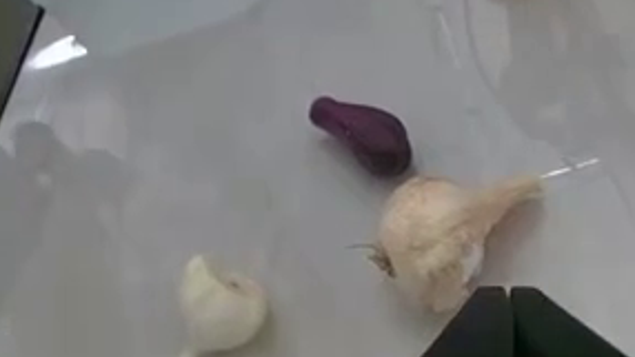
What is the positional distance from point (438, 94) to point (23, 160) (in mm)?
228

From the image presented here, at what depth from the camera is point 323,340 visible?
26.2 centimetres

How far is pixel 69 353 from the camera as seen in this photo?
12.06 inches

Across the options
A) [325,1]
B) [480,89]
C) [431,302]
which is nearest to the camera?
[431,302]

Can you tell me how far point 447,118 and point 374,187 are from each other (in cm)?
4.6

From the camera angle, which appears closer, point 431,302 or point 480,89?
point 431,302

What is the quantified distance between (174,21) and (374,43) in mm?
129

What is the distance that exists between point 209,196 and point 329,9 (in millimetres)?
135

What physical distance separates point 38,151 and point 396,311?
241 mm

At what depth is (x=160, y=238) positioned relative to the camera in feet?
1.088

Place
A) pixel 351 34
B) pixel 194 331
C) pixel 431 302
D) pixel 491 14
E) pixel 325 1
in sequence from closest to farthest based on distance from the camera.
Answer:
1. pixel 431 302
2. pixel 194 331
3. pixel 491 14
4. pixel 351 34
5. pixel 325 1

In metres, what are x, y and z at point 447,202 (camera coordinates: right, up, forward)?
(0.043, -0.008, 0.233)

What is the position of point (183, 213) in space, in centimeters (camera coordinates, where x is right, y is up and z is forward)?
(-5.8, -1.6, 33.7)

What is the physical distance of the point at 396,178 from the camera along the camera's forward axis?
302 mm

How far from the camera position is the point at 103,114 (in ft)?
1.365

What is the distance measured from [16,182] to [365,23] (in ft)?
0.651

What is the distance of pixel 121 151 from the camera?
0.386m

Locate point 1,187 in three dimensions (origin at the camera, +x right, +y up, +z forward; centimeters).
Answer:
(-16.0, -0.5, 40.3)

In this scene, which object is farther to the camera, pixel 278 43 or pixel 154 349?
pixel 278 43

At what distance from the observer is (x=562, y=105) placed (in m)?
0.293

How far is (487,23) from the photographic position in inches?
13.71

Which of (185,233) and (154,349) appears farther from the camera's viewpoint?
(185,233)

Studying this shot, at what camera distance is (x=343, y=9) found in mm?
402
